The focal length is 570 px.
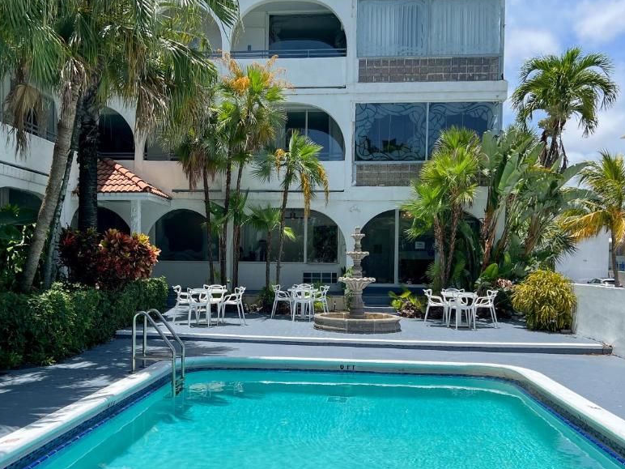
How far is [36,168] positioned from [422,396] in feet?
34.8

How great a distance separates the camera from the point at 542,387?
8.05 meters

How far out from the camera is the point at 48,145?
564 inches

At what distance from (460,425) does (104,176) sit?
13244 millimetres

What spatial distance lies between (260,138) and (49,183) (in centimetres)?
736

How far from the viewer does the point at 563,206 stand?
16.6 m

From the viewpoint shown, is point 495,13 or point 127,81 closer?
point 127,81

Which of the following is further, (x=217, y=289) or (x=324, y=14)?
(x=324, y=14)

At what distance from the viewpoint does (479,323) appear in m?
14.8

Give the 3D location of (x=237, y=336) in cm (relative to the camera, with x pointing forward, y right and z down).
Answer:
(1190, -160, 218)

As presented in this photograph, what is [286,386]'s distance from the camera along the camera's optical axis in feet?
29.9

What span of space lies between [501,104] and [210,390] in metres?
13.5

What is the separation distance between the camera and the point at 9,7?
6.28 meters

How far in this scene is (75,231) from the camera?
38.1 ft

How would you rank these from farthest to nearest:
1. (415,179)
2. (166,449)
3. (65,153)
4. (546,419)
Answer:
1. (415,179)
2. (65,153)
3. (546,419)
4. (166,449)

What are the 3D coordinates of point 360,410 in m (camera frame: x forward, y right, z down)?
(7.90, 0.68, 2.48)

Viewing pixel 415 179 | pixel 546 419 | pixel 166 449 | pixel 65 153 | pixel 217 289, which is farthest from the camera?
pixel 415 179

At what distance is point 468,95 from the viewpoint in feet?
58.6

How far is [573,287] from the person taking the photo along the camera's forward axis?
13695mm

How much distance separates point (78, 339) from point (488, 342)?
7.96 metres

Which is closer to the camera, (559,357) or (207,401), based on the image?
(207,401)

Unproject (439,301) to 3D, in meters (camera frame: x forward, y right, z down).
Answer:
(15.94, 3.55, 1.90)

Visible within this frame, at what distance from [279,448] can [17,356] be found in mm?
4563
